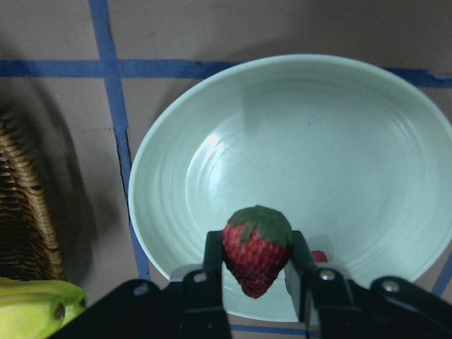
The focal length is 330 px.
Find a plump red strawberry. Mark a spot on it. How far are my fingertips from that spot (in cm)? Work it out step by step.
Where the fingertips would meet: at (255, 248), depth ≈ 15.9 cm
Plump red strawberry: at (256, 236), depth ≈ 13.6 cm
Forward = object depth − fingertip depth = 13.6 − 15.9 = -2.3 cm
Right of the fingertips ≈ -0.1 cm
Down from the fingertips ≈ -1.1 cm
Straight-line distance = √(forward² + right² + down²) = √((-2.3)² + (-0.1)² + (-1.1)²) = 2.6 cm
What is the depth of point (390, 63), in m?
0.17
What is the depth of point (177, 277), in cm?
11.4
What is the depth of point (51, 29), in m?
0.17
